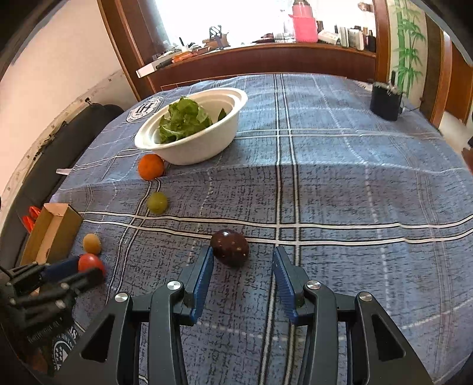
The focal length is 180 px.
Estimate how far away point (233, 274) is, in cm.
12.7
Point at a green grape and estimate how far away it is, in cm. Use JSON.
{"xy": [157, 202], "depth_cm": 17.0}
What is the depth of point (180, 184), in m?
0.195
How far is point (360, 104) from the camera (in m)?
0.238
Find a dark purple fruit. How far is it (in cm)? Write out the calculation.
Location: (230, 247)
Endpoints: (210, 240), (248, 256)
Size in pixels = sqrt((248 - 210)**2 + (256 - 240)**2) = 41 px
Real size ~ 2.9 cm
Distance from the camera = focal length * real size / size in pixels = 180 * 2.9 / 41 = 12.7 cm
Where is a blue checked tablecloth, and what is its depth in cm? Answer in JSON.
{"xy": [340, 184], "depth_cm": 15.0}
